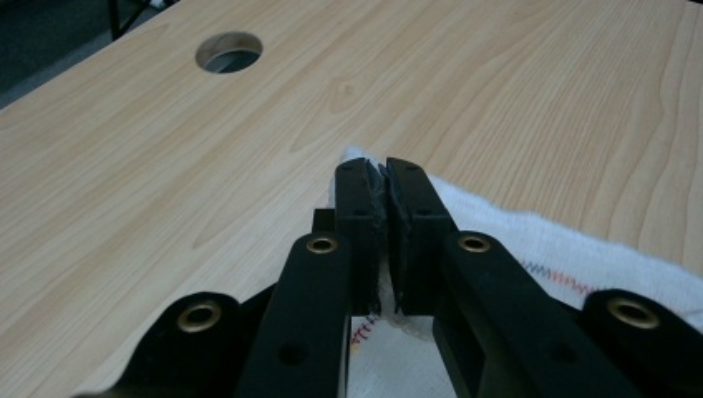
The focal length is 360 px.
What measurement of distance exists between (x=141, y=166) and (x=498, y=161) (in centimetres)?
20.6

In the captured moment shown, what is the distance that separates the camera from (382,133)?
21.8 cm

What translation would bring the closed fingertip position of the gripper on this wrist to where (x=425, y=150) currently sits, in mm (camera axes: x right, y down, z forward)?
(34, -35, 98)

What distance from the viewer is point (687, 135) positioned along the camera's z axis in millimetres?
215

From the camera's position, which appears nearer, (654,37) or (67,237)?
(67,237)

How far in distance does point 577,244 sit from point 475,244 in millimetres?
131

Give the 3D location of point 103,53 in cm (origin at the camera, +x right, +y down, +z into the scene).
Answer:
(-18.2, -10.7, 26.3)

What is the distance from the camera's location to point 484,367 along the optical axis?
0.061m

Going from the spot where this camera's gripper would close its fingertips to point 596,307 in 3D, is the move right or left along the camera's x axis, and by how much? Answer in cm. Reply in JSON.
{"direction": "right", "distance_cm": 3.1}

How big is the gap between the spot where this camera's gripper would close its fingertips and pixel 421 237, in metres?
0.032

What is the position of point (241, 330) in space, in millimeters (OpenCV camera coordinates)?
(-19, 23, 62)

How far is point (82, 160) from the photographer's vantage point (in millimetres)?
210

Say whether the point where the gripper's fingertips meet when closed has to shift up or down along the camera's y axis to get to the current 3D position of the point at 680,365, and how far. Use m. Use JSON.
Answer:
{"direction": "down", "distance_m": 0.017}

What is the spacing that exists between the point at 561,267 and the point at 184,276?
0.587ft

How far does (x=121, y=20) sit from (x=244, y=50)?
126.4 centimetres

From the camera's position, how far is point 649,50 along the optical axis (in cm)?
25.8

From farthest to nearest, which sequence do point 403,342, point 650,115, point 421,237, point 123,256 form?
point 650,115
point 123,256
point 403,342
point 421,237

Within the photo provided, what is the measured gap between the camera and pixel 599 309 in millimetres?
60

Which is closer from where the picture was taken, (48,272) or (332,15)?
(48,272)

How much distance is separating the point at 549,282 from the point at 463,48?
0.580 ft

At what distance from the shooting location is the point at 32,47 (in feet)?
4.322

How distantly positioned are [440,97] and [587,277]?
0.440 ft

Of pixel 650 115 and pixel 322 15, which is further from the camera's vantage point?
pixel 322 15

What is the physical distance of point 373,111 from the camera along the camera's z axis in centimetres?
22.8

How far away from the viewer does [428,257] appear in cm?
8.3

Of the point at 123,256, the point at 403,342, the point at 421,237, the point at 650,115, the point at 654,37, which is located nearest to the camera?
the point at 421,237

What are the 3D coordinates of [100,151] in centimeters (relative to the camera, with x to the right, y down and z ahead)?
(-15.0, -2.8, 21.4)
